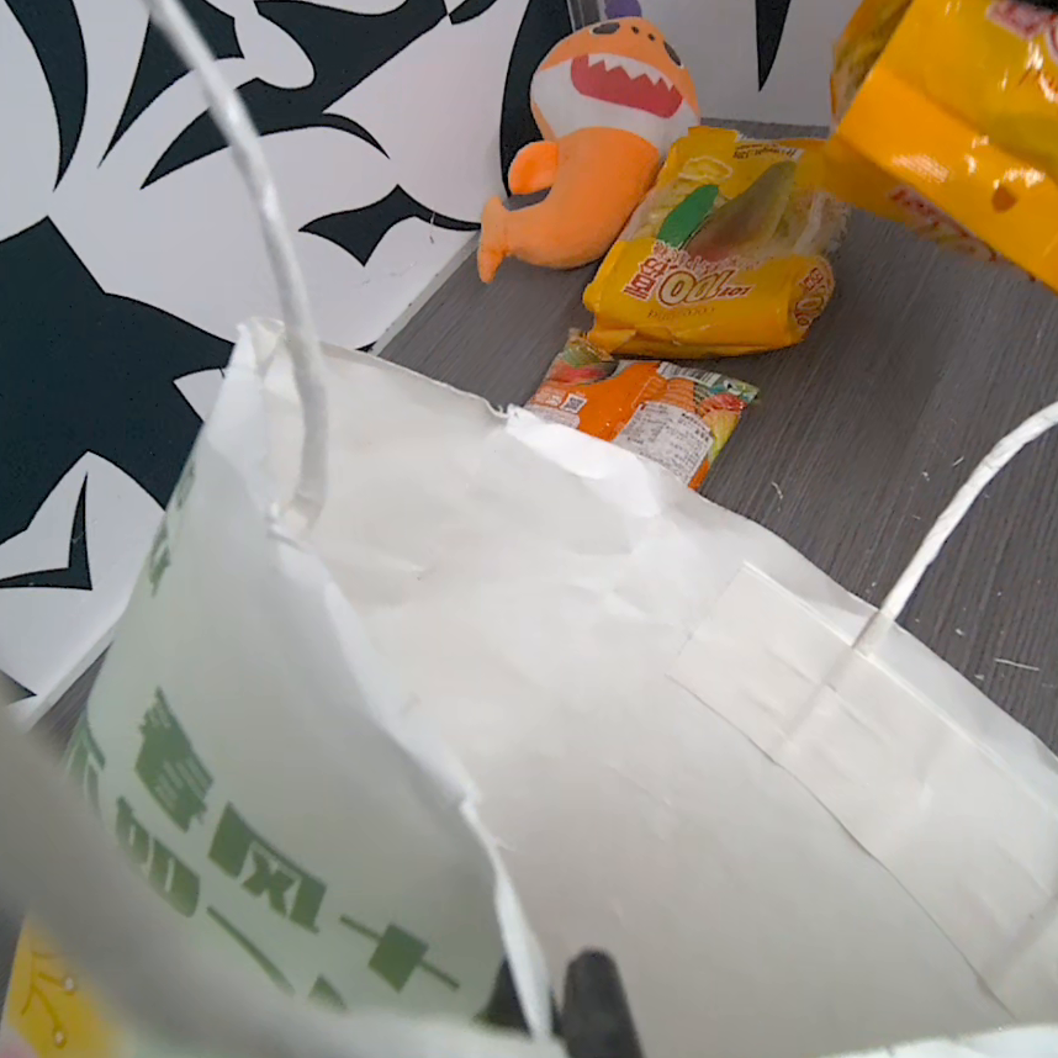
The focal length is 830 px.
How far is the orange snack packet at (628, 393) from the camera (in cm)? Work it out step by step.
True span ≈ 10.8 cm
Edges: (555, 360), (727, 438)
Span in the image = √((727 - 555)² + (438 - 360)²) = 189 px
Distance = focal length × true span / span in the image = 830 × 10.8 / 189 = 47.4 cm
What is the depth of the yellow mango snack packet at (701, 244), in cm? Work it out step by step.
True span ≈ 12.9 cm
Edges: (621, 234), (828, 262)
Span in the image = √((828 - 621)² + (262 - 234)²) = 209 px
Distance = focal length × true span / span in the image = 830 × 12.9 / 209 = 51.2 cm
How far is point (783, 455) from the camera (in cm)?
44.8
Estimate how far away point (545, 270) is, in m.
0.611
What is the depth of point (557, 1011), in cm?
8.6
